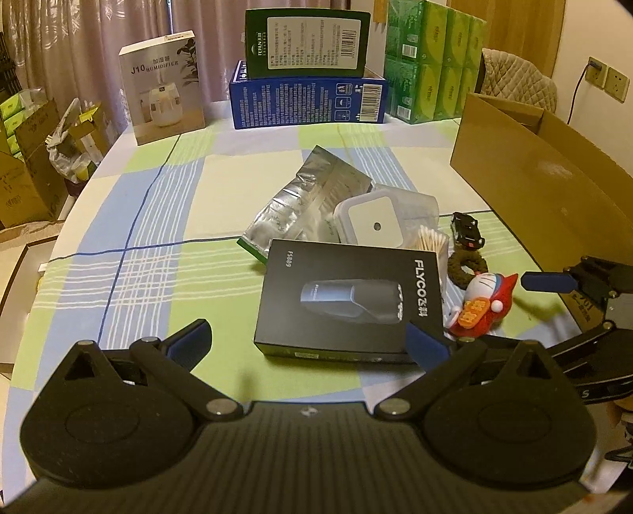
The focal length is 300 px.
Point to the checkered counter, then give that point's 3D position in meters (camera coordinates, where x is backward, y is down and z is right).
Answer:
(158, 238), at (-0.300, -0.014, -0.167)

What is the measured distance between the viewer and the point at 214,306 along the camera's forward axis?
0.24 metres

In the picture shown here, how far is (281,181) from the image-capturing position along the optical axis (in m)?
0.37

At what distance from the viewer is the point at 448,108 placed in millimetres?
557

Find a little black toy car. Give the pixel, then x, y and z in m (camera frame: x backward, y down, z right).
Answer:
[468,233], at (-0.288, -0.019, 0.173)

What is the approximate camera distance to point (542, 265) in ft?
0.90

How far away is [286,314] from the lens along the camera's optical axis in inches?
7.40

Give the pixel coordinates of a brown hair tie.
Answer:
(465, 266)

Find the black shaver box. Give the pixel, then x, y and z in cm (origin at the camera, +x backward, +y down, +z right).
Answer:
(349,301), at (-19.2, 3.3, 2.7)

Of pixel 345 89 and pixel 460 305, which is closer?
pixel 460 305

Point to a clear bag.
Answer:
(376, 221)

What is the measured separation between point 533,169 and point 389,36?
0.39 meters

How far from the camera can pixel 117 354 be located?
81 mm

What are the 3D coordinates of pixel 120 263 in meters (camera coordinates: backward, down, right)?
(-0.273, 0.013, -0.203)

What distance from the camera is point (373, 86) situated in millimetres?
460

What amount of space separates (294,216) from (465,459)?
238 millimetres

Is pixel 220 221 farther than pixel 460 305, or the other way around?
pixel 220 221

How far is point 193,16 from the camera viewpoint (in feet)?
3.16

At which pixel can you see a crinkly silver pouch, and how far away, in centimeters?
[304, 205], 26.9 centimeters

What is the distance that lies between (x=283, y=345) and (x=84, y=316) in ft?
0.69

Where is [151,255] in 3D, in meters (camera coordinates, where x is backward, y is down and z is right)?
(-0.283, 0.005, -0.167)

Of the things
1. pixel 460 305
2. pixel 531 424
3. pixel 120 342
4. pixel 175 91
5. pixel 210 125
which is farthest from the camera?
pixel 210 125

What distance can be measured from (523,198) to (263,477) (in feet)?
1.25
